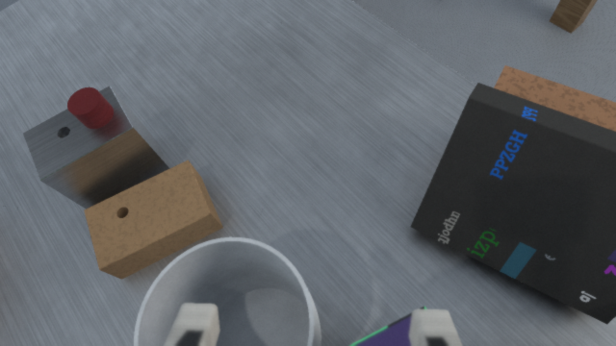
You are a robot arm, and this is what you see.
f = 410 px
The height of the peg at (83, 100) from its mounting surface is 16 mm.
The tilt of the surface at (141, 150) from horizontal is 90 degrees.
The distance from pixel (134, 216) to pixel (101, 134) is 60 mm.
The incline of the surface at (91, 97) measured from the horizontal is 0 degrees.
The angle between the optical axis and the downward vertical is 27 degrees.
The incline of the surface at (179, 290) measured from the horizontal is 89 degrees.
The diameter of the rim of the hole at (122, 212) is 9 mm.
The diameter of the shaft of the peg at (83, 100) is 22 mm.
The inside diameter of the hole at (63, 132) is 9 mm.
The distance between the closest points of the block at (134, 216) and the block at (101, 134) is 7 mm.
